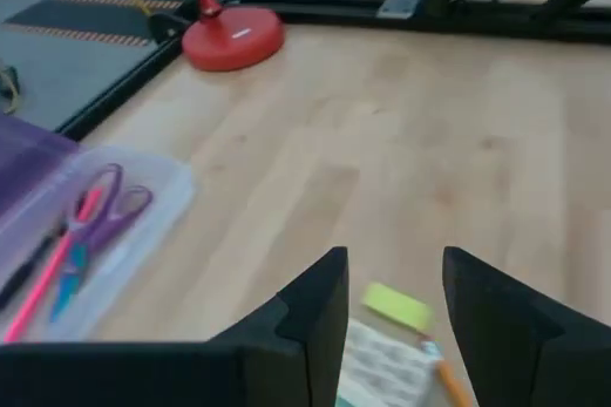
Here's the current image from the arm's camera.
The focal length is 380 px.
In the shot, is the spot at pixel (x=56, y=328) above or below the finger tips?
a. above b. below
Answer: b
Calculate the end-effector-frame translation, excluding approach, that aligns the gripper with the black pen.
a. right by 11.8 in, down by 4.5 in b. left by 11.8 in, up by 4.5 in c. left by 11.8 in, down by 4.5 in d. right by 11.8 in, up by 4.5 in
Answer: c
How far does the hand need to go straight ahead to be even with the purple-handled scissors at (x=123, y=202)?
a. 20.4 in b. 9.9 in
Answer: b
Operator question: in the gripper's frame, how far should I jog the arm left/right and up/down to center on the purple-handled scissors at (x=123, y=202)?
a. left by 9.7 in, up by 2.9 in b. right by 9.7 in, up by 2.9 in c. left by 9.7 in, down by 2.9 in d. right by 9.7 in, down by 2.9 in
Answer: c
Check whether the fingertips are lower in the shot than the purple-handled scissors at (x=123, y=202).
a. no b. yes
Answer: b
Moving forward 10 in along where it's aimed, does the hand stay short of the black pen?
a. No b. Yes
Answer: a
